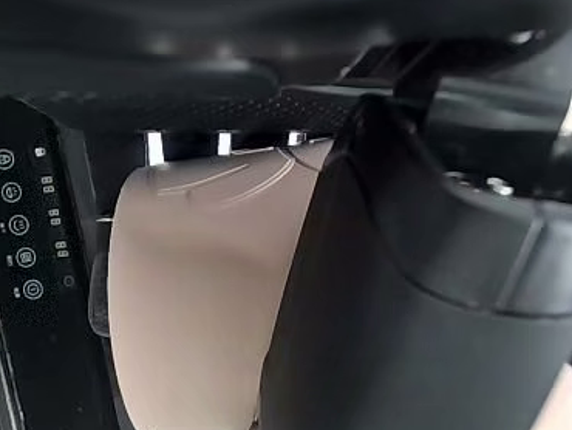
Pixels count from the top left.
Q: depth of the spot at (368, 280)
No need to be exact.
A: 7 centimetres
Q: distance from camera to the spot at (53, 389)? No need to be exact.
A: 36 centimetres
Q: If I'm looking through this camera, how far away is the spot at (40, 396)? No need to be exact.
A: 36 centimetres
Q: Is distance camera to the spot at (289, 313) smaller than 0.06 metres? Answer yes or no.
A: no
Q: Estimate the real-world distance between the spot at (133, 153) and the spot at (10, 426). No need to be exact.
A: 35 centimetres
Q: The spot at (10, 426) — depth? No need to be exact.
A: 35 centimetres
